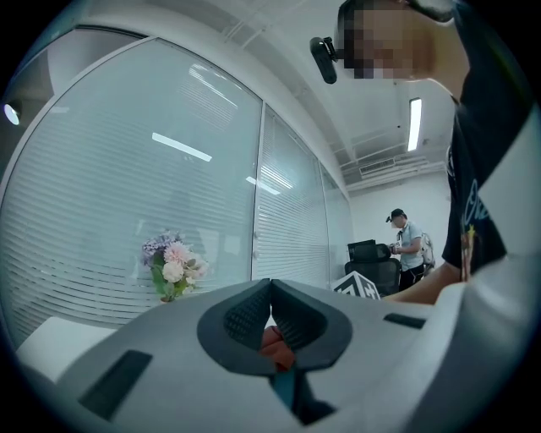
The point at (319, 112) lies at roughly 2.0 m from the camera.
The camera is separated from the point at (312, 118) by 2.2 m.
Along the camera's viewing axis, the point at (253, 260) is 0.6 m out.
Comparing the point at (204, 221) with the point at (365, 167), the object at greater depth is the point at (365, 167).
